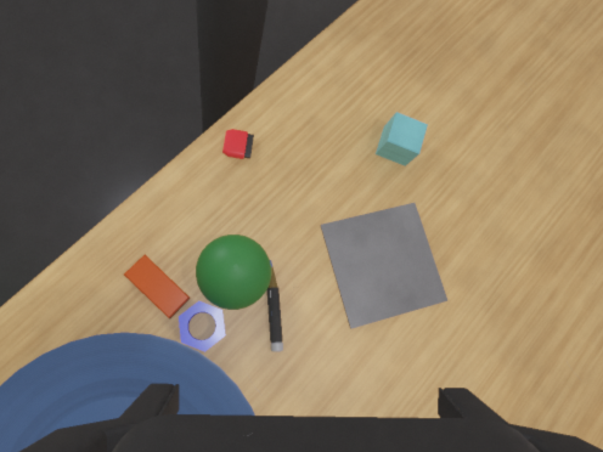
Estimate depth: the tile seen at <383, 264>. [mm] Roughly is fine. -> The depth is 443 mm.
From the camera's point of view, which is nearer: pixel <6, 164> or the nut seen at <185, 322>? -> I'd say the nut seen at <185, 322>.
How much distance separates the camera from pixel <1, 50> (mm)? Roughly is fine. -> Approximately 1034 mm.
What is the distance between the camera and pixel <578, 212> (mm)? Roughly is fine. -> Maybe 507 mm.
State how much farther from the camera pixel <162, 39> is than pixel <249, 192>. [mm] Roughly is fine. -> Around 689 mm, I think.
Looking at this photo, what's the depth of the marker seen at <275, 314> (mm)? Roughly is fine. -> Roughly 401 mm.
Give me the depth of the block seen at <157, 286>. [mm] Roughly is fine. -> The camera is 384 mm from the block seen at <157, 286>.
